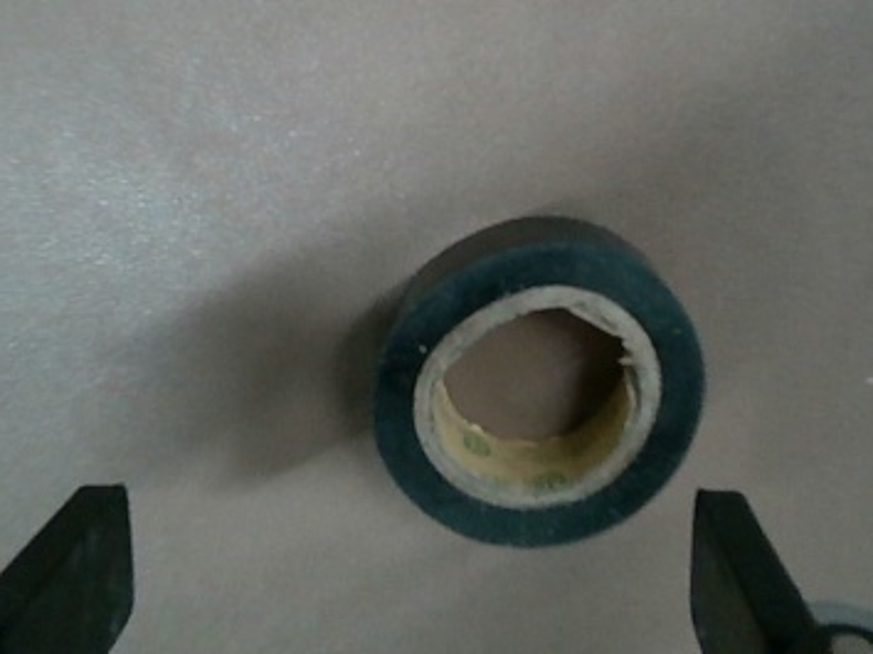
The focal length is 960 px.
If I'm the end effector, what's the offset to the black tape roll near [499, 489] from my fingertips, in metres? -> right: 0.015 m, up: 0.014 m and back: 0.006 m
